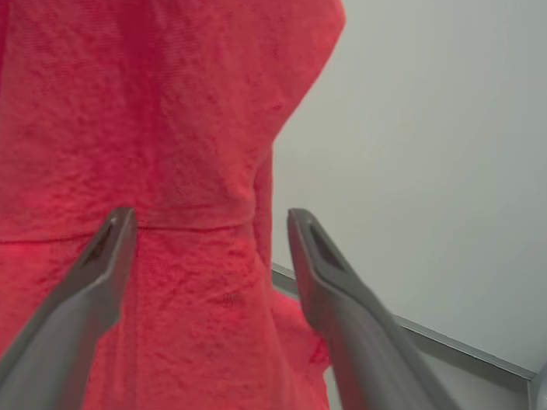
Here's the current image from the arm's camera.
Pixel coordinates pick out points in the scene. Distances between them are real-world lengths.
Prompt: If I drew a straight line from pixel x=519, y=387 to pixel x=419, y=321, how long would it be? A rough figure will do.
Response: 20cm

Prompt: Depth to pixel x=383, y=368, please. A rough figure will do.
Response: 7cm

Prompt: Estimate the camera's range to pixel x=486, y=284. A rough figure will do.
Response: 64cm

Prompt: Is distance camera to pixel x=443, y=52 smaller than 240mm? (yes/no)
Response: No

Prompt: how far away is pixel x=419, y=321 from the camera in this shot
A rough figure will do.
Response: 72cm

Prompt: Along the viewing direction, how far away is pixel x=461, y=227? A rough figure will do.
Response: 61cm

